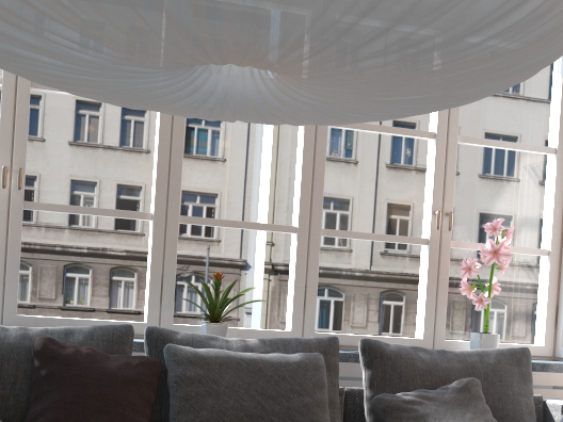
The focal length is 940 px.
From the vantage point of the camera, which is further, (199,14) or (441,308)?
(441,308)

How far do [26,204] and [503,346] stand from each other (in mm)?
2444

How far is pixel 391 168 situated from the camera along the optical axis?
54.8 meters

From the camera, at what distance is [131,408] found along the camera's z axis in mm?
3392

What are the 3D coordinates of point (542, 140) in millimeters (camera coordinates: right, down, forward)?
(14582, -3922, 53276)

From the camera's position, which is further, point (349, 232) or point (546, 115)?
point (546, 115)

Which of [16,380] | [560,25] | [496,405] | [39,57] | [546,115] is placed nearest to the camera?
[560,25]

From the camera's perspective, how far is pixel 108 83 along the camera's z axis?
6.87ft

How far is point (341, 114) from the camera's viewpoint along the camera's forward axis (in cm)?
224

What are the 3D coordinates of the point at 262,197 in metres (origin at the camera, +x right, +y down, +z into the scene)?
(-0.56, -0.38, 28.79)

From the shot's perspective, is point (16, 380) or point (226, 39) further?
point (16, 380)

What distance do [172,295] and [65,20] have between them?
8.91 feet

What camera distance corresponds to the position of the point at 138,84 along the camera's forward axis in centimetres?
209

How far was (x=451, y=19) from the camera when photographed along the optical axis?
1.66m

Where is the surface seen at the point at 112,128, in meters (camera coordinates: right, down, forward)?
(-10.40, -5.01, 59.33)

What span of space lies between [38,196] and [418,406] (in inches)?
2263

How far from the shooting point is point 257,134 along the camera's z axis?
58553 millimetres

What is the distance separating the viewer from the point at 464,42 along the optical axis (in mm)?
1750

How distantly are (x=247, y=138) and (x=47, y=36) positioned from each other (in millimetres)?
56967

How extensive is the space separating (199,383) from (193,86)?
1642mm

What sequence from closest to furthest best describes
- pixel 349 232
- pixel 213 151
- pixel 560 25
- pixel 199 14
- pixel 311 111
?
pixel 199 14 < pixel 560 25 < pixel 311 111 < pixel 349 232 < pixel 213 151

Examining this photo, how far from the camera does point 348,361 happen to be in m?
4.20

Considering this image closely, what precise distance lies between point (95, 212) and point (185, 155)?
54946 millimetres
